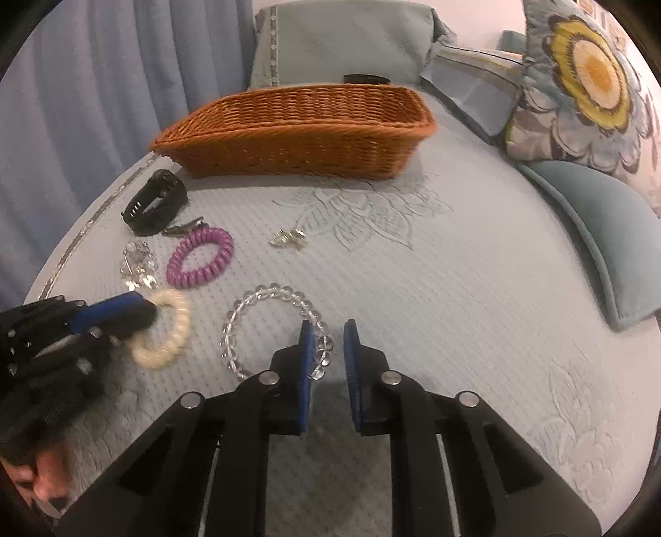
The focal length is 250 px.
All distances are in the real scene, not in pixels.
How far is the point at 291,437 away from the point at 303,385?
4.0 centimetres

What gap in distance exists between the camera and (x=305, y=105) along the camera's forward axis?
30.1 cm

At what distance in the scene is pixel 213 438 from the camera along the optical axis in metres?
0.061

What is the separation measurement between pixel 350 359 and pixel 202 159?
9.13 inches

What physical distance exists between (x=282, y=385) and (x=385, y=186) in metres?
0.191

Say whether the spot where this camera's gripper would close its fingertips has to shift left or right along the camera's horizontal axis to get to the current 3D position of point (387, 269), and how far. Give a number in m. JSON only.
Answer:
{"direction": "right", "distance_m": 0.035}

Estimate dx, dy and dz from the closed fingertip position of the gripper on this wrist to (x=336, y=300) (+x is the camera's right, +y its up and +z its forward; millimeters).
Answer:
(3, 19, 12)

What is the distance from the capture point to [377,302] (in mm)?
139

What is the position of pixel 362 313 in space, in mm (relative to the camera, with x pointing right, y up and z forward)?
(18, -24, 135)

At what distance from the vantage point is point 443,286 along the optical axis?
145 millimetres

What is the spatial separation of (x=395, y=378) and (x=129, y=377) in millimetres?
153

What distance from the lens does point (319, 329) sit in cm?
13.0

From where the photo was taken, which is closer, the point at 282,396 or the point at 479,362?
the point at 282,396

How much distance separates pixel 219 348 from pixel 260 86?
115.4cm

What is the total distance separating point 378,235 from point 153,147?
0.797 ft

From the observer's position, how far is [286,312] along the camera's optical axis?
0.138m

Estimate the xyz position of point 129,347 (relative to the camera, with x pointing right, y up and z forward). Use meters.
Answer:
(-0.129, -0.051, 0.120)

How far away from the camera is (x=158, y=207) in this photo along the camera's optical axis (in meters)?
0.185

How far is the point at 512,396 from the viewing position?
0.320 ft

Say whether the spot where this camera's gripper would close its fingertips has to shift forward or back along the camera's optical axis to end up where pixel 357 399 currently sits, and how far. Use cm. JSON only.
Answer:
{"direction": "back", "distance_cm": 5.9}

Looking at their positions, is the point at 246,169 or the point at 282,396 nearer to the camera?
the point at 282,396

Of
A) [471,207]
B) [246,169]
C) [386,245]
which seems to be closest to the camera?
[386,245]

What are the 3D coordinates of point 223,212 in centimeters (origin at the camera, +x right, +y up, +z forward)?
(-9.2, 4.9, 20.3)

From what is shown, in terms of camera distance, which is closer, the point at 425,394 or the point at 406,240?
the point at 425,394

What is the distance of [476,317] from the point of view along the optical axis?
0.130m

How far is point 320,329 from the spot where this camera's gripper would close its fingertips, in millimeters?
7

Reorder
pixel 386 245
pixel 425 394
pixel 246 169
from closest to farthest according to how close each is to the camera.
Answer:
pixel 425 394
pixel 386 245
pixel 246 169
